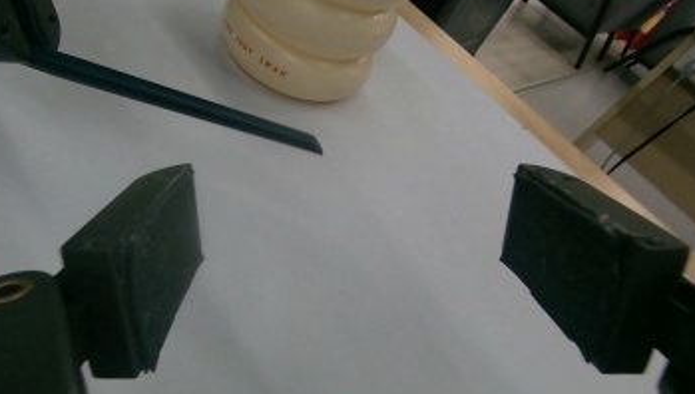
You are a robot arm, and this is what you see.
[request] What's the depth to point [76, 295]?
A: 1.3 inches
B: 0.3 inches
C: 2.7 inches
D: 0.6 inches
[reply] C
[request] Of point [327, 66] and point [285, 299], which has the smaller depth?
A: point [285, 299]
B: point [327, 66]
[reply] A
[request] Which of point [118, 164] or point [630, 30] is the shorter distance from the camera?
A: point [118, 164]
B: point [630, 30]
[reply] A
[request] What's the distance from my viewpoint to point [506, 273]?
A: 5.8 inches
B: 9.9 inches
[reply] B
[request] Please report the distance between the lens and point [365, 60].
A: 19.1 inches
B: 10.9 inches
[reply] B
